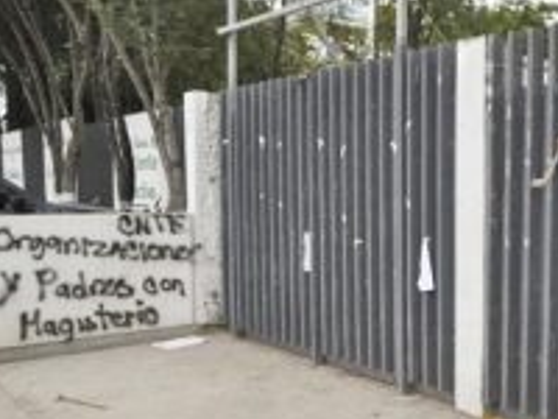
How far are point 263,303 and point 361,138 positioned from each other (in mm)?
2026

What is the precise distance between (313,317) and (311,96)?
5.06 ft

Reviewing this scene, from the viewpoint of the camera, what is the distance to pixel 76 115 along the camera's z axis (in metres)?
17.5

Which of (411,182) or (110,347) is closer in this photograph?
(411,182)

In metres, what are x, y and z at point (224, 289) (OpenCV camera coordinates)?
(-0.42, 0.67, 8.82)

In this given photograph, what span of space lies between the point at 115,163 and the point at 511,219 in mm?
10902

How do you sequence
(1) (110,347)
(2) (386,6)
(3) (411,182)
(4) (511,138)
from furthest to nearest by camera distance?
(2) (386,6), (1) (110,347), (3) (411,182), (4) (511,138)

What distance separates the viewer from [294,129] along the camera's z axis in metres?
7.43

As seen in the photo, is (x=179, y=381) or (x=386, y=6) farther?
(x=386, y=6)

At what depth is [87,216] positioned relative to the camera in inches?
321

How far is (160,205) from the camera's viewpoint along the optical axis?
1291 centimetres

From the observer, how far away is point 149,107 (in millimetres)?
12458

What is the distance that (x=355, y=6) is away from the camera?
1279 cm

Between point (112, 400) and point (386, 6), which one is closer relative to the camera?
point (112, 400)

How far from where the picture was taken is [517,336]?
203 inches

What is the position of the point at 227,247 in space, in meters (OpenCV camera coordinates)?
(-0.39, 0.32, 8.78)

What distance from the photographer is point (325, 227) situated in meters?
7.09

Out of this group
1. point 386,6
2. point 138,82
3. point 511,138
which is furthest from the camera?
point 386,6

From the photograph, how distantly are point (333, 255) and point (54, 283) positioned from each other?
7.54 ft

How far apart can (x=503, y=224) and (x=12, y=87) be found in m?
21.0

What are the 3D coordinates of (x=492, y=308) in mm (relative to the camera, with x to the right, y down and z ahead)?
(1136, 530, 5315)

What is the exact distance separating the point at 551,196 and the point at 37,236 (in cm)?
434

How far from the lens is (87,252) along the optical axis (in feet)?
26.9
